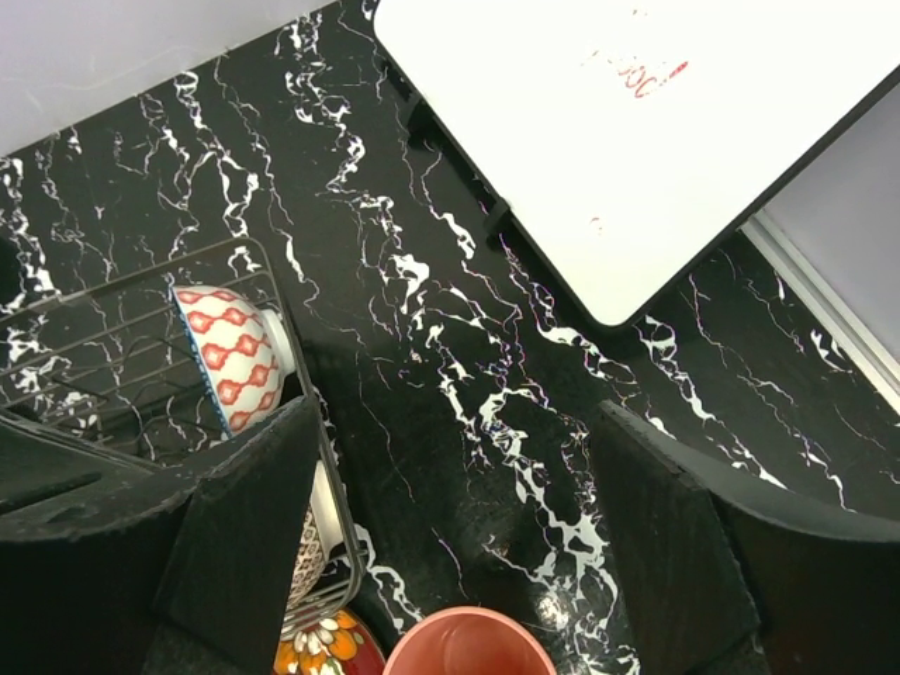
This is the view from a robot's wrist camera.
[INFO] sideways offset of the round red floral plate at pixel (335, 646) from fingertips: 80mm to the left
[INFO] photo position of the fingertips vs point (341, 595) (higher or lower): higher
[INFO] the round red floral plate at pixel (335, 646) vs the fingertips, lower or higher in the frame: lower
